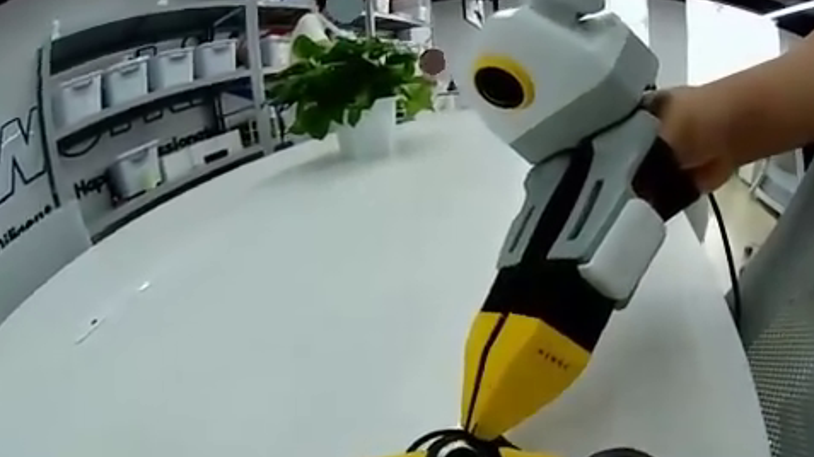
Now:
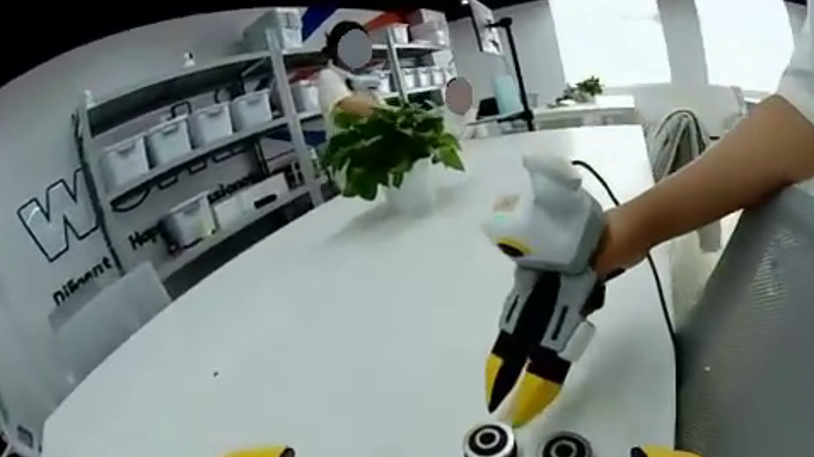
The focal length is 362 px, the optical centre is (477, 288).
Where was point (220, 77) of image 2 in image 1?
[192, 23]
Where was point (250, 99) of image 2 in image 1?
[216, 47]
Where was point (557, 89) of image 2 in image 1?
hidden
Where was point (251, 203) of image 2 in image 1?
[201, 158]
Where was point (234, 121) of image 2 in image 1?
[196, 68]
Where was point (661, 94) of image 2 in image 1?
hidden
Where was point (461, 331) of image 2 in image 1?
[413, 277]
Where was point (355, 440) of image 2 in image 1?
[225, 436]
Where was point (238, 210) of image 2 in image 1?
[187, 164]
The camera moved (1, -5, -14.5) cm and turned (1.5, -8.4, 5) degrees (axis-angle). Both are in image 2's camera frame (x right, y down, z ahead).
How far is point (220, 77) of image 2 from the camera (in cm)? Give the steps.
In image 1: (192, 23)
Lens distortion: too large to triangulate
Estimated depth ≈ 177.0 cm
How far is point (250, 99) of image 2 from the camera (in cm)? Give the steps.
In image 1: (216, 47)
Lens distortion: too large to triangulate
Estimated depth ≈ 175.2 cm
